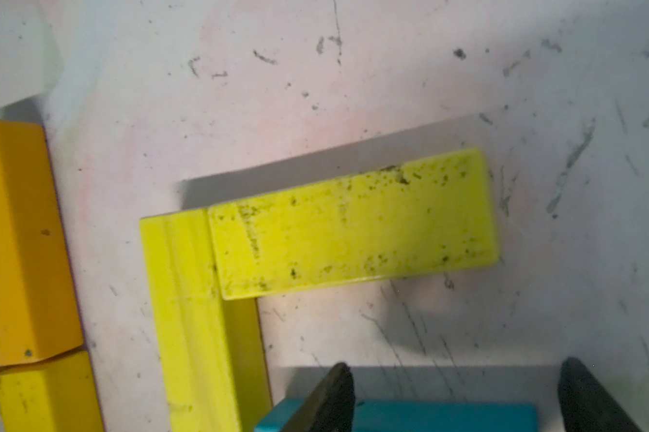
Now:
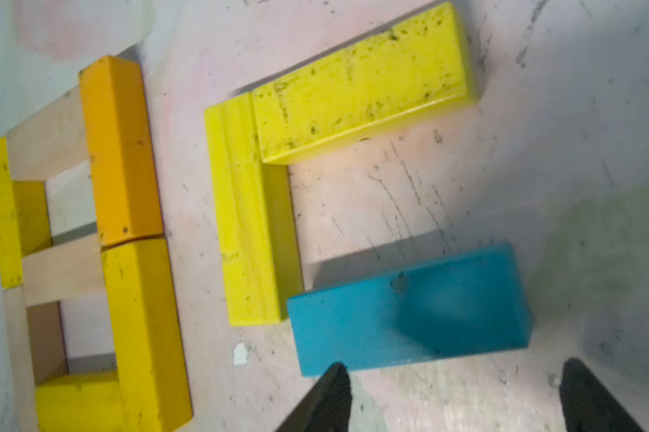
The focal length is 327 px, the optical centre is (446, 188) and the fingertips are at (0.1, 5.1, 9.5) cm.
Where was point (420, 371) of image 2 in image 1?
out of view
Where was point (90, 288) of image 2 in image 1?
out of view
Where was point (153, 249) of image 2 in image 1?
[70, 370]
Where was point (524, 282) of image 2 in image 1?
out of view
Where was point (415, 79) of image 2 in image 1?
[430, 236]
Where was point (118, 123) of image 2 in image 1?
[12, 213]
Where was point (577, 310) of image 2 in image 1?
out of view
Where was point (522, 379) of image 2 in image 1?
out of view
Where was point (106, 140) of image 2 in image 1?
out of view
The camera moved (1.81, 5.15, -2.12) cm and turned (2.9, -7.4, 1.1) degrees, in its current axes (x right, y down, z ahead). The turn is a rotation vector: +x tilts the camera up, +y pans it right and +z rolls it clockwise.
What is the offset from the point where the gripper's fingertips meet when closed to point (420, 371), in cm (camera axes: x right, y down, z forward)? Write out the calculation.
Match in image 1: out of view, so can't triangulate
Depth by eye: about 12.8 cm
Right of the camera: about -1.0 cm
Down from the camera: about 6.7 cm
Offset = (right, down, depth) - fingertips = (-1.0, 6.7, 12.8) - (0.1, 5.1, 9.5) = (-1.1, 1.6, 3.3) cm
Would closing now pinch that exact spot? no
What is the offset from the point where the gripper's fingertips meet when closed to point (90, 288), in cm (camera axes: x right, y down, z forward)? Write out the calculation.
Match in image 1: out of view, so can't triangulate
Depth by eye: about 18.1 cm
Right of the camera: about -19.8 cm
Down from the camera: about 5.2 cm
Offset = (right, down, depth) - fingertips = (-19.8, 5.2, 18.1) - (0.1, 5.1, 9.5) = (-19.9, 0.1, 8.6) cm
Would closing now pinch that exact spot? no
